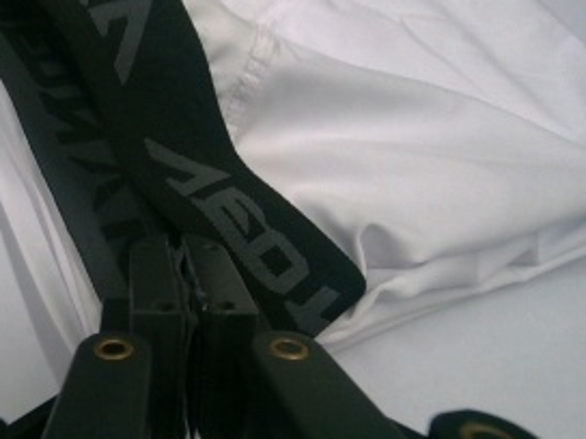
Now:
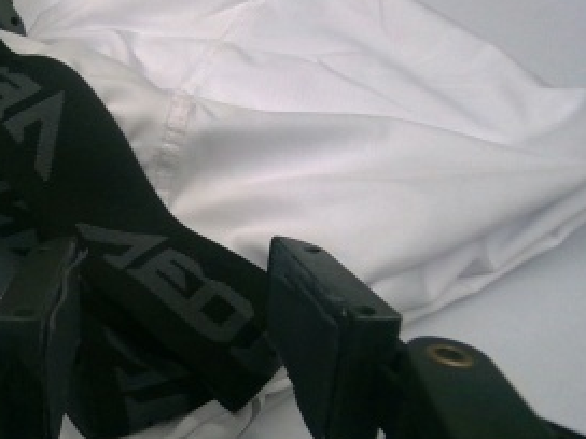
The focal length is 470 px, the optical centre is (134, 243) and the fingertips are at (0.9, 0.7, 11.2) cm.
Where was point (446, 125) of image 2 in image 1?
[519, 114]
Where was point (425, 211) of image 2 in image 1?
[488, 198]
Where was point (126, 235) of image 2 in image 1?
[191, 163]
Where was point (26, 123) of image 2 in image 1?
[112, 17]
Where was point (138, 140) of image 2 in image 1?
[219, 65]
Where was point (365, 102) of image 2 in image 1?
[441, 74]
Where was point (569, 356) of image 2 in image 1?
out of view
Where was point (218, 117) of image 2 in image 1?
[301, 58]
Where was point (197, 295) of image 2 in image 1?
[257, 241]
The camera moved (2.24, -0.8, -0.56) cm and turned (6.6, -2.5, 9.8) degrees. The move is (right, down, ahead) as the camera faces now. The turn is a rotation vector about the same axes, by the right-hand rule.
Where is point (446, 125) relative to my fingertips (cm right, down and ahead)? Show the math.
In image 1: (519, 114)
Lens distortion: small
With the camera's turn undone = (519, 114) rotated by (-6.6, 2.5, -9.8) degrees = (517, 102)
Parallax in x = 517 - 446 = 71 px
Pixels from centre = 517 - 134 = 383 px
Depth = (focal length * move right - pixels from centre * move ahead) / parallax = (470 * 2.24 - 383 * (-0.56)) / 71 = (1052.8 - (-214.48)) / 71 = 1267.28 / 71 = 17.8 cm
Right of the camera ~ 12.0 cm
Down from the camera ~ -4.5 cm
From the fingertips = (right, down, depth) - fingertips = (12.0, -4.5, 17.8) - (0.9, 0.7, 11.2) = (11.1, -5.2, 6.6) cm
Would closing now pinch that exact spot? no
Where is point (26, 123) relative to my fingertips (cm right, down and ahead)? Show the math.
In image 1: (112, 17)
Lens distortion: small
With the camera's turn undone = (112, 17) rotated by (-6.6, 2.5, -9.8) degrees = (101, 86)
Parallax in x = 101 - 26 = 75 px
Pixels from centre = 101 - 134 = -33 px
Depth = (focal length * move right - pixels from centre * move ahead) / parallax = (470 * 2.24 - (-33) * (-0.56)) / 75 = (1052.8 - 18.48) / 75 = 1034.32 / 75 = 13.8 cm
Right of the camera = (x - centre x) * depth / focal length = (26 - 134) * 13.8 / 470 = -3.2 cm
Down from the camera = (y - centre y) * depth / focal length = (123 - 243) * 13.8 / 470 = -3.5 cm
From the fingertips = (right, down, depth) - fingertips = (-3.2, -3.5, 13.8) - (0.9, 0.7, 11.2) = (-4.1, -4.2, 2.6) cm
Would closing now pinch that exact spot? no
